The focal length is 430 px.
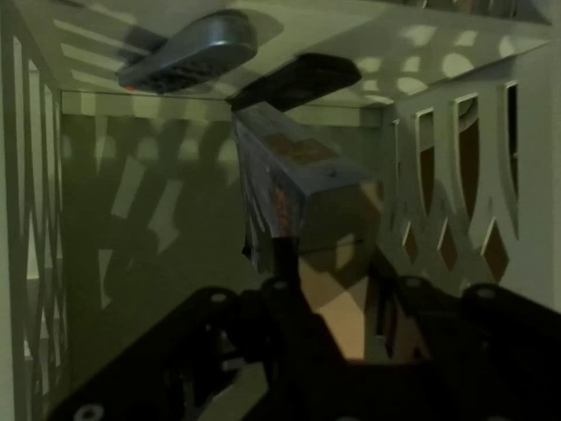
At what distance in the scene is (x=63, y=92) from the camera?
0.407 metres

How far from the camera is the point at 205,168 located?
47.3 centimetres

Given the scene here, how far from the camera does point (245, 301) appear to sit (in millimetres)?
126

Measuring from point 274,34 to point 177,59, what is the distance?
0.232 ft

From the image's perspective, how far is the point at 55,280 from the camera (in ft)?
1.157

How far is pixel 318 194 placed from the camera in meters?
0.141

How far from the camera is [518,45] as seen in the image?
0.336 m

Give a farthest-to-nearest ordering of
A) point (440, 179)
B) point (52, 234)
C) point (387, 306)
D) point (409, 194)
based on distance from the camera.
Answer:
point (409, 194) → point (440, 179) → point (52, 234) → point (387, 306)

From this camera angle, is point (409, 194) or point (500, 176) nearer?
point (500, 176)

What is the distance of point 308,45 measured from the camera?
1.052 ft

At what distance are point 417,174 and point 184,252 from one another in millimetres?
270

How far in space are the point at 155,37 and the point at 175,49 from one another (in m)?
0.024

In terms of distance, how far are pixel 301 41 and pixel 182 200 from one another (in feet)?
0.740

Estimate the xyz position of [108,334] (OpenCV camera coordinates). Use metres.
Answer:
(-0.182, 0.132, 0.441)

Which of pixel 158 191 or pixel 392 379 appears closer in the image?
pixel 392 379

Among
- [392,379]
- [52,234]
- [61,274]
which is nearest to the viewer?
[392,379]

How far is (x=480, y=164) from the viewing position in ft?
1.298

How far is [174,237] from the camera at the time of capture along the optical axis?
464mm

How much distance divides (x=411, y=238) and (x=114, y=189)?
1.096 feet

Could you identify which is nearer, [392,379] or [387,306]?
[392,379]

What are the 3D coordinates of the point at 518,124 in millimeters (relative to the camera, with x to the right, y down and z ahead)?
(189, -69, 359)

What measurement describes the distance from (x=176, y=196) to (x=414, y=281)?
1.209 feet

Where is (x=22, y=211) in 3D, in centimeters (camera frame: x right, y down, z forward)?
(-15.1, 0.1, 24.0)
